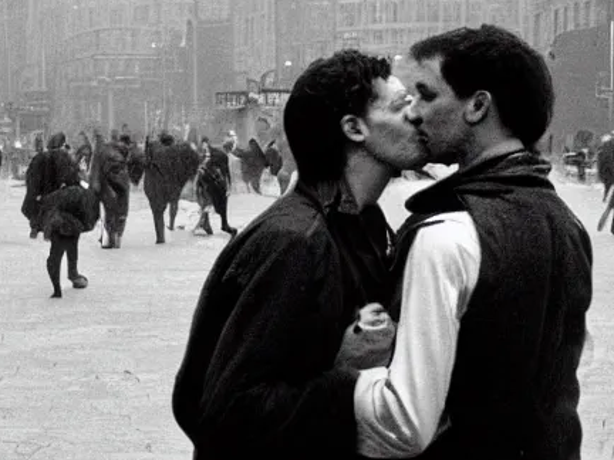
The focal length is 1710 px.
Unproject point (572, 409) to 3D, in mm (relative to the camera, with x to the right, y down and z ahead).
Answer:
(452, 307, 2946)

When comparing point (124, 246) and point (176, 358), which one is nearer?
point (176, 358)

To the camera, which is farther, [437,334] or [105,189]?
[105,189]

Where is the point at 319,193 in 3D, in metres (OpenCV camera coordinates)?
(0.02, -0.06, 2.98)

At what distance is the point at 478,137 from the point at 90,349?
335 inches

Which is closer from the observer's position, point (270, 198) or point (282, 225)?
point (282, 225)

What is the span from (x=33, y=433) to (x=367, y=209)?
509 cm

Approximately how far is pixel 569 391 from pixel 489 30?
0.63m

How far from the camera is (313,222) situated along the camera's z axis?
9.33ft

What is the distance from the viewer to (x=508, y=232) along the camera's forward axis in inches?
108

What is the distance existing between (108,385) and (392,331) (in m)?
6.92

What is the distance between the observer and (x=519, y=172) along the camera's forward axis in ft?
9.38

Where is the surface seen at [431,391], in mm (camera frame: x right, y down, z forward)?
(193, 250, 2666)

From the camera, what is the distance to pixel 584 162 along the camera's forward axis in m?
54.6

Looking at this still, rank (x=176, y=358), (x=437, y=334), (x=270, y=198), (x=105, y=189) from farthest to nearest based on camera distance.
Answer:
1. (x=270, y=198)
2. (x=105, y=189)
3. (x=176, y=358)
4. (x=437, y=334)

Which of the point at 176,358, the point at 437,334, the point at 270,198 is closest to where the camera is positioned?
the point at 437,334

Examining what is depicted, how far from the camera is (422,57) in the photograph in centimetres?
295

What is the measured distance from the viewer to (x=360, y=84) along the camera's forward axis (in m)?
2.98

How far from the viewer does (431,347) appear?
2663 mm

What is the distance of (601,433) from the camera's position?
7.93 meters

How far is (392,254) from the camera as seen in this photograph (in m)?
2.95

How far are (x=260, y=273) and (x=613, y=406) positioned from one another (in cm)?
629

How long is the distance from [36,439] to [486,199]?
5.23 m
